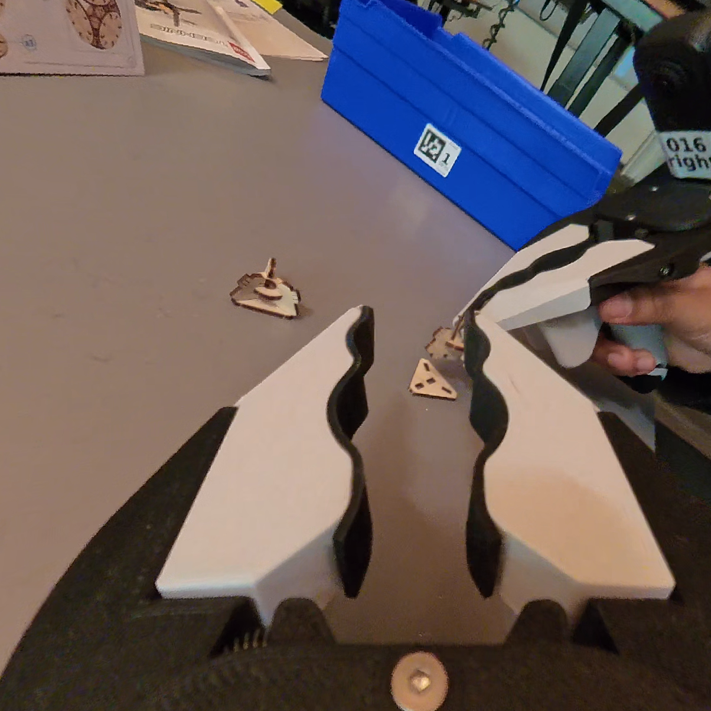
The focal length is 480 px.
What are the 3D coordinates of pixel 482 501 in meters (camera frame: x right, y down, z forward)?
(0.022, 0.024, 0.076)

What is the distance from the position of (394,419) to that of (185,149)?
0.719 feet

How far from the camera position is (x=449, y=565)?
0.610ft

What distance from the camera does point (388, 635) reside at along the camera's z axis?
0.523 ft

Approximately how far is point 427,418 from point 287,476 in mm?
165

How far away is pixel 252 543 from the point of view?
71 millimetres

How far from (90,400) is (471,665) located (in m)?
0.166

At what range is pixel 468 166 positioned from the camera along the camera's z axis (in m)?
0.428

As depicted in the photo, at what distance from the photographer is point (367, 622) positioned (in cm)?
16.0

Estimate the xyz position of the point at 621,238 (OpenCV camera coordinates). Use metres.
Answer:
(0.149, -0.065, 0.243)

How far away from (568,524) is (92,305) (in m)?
0.200

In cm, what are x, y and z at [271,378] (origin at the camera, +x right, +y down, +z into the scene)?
(-1.7, 0.5, 10.7)

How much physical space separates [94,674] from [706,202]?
0.950 feet

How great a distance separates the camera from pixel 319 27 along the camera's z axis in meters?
2.188

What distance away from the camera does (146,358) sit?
7.91 inches

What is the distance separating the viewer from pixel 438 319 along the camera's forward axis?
306 mm

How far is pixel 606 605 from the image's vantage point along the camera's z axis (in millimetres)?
57
